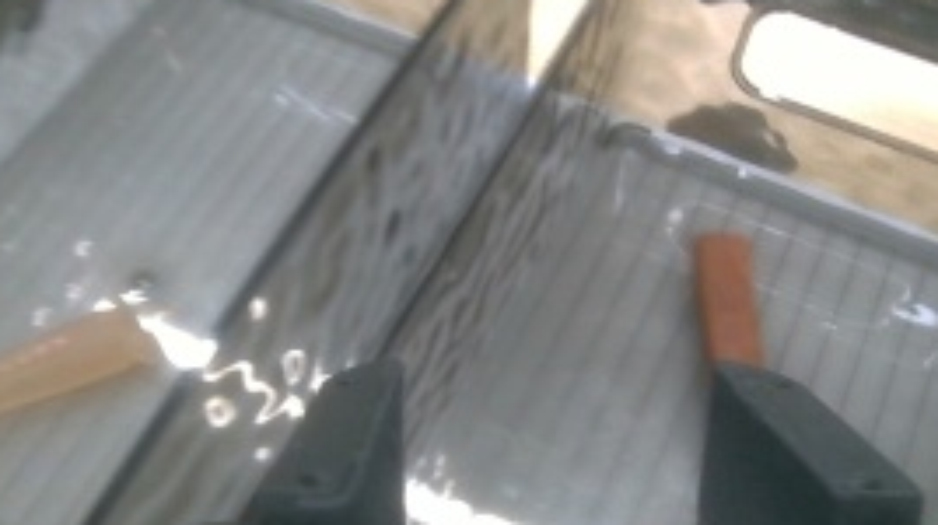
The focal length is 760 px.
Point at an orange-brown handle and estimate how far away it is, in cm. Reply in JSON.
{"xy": [729, 299], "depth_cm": 22.5}
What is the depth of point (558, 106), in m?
0.198
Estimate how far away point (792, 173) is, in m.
0.243
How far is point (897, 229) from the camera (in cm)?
23.8
